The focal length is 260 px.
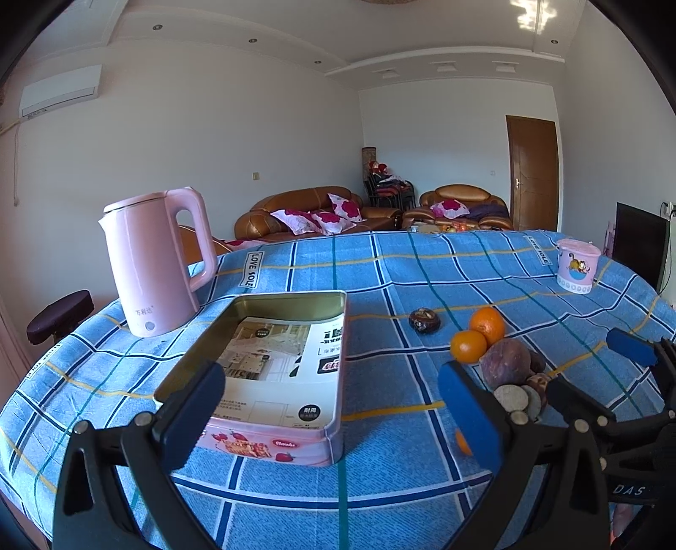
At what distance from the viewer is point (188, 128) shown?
1839mm

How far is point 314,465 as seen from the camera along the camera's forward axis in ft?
0.505

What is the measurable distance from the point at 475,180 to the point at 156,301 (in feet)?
14.518

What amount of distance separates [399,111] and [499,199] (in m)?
2.284

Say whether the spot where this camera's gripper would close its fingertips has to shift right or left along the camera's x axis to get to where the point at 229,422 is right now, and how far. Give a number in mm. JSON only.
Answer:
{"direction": "left", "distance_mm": 67}

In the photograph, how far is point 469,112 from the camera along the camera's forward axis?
3.021 metres

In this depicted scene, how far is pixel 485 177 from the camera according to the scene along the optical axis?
3.326 meters

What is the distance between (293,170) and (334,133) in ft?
3.828

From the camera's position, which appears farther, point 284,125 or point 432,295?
point 284,125

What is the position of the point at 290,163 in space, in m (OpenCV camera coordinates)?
(-0.515, -1.591, 2.984)

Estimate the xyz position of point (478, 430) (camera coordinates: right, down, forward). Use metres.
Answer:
(0.051, 0.048, 0.069)

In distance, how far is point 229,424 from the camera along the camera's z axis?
0.145 meters

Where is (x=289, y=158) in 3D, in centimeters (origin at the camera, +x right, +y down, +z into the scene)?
(-52.0, -166.6, 295.6)

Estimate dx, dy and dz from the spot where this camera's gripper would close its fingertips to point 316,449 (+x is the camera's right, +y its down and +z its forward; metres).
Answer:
(-0.009, 0.069, 0.014)

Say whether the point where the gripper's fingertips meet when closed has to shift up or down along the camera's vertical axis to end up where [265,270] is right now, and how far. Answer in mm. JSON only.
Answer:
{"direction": "up", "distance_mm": 69}

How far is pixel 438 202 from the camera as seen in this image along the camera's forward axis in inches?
136.54

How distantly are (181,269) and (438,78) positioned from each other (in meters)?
4.857

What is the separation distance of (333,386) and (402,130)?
471.0 centimetres

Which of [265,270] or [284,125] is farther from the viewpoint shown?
[284,125]

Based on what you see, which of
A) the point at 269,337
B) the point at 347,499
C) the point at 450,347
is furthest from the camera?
the point at 269,337

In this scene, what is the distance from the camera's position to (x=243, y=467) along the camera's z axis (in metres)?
0.153

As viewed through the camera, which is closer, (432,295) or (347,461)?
(347,461)

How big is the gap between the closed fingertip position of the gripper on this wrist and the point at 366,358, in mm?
143

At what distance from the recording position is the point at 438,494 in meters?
0.118

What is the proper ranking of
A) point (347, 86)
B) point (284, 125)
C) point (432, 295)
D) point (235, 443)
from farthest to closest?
point (347, 86) > point (284, 125) > point (432, 295) > point (235, 443)

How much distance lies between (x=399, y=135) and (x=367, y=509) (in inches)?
189.40

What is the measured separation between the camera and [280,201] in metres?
2.702
